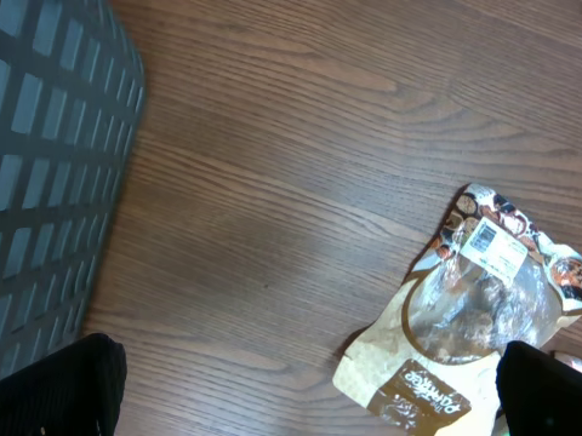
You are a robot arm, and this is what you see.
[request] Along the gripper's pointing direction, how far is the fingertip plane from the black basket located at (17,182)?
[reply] 10.8 centimetres
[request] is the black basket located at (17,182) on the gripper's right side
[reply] no
